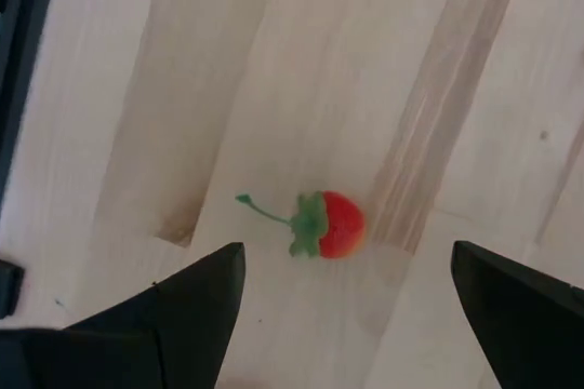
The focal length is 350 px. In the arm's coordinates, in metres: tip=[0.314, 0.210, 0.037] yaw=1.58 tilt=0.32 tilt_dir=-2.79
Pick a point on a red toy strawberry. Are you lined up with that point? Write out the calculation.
Red toy strawberry: at (328, 222)
Where the gripper would land: (349, 239)
Gap right in the image ≈ -0.009 m
Gap up in the image ≈ 0.007 m
Image right, in the arm's axes = (cos(yaw), sin(yaw)) = (cos(1.58), sin(1.58)) = (-0.009, 1.000)
Image up, in the arm's axes = (-sin(yaw), cos(yaw)) = (-1.000, -0.009)
Move = gap right · image right + gap up · image up = -0.009 · (-0.009, 1.000) + 0.007 · (-1.000, -0.009) = (-0.007, -0.009) m
New position = tip + move = (0.314, 0.210) + (-0.007, -0.009) = (0.307, 0.201) m
Distance to move = √((-0.007)² + (-0.009)²) = 0.011 m
Lined up (within 0.02 m)? 0.011 < 0.02, so yes
